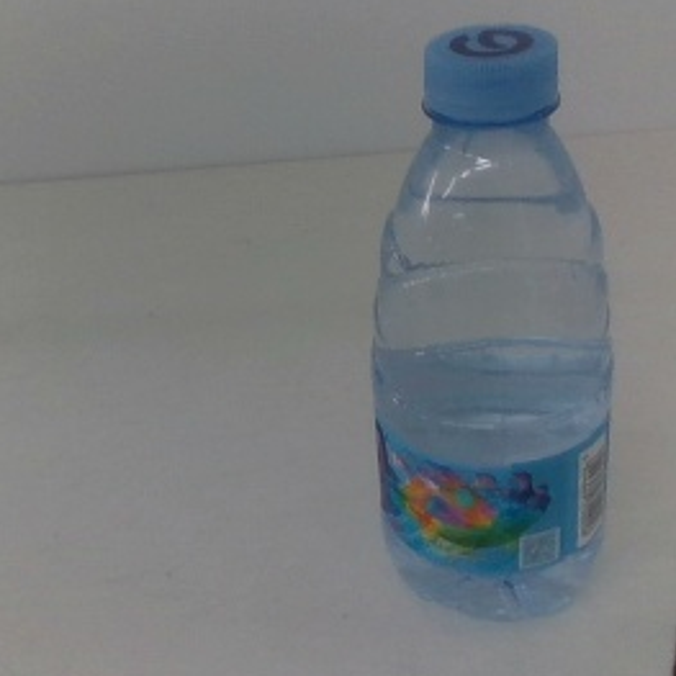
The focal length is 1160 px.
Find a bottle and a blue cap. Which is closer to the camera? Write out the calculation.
Bottle: at (492, 302), depth ≈ 28.2 cm
Blue cap: at (492, 60), depth ≈ 25.3 cm
Compare the depths: 25.3 < 28.2
Closer to the camera: blue cap
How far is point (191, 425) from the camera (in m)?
0.434
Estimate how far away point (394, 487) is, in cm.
31.9
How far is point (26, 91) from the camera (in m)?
0.629
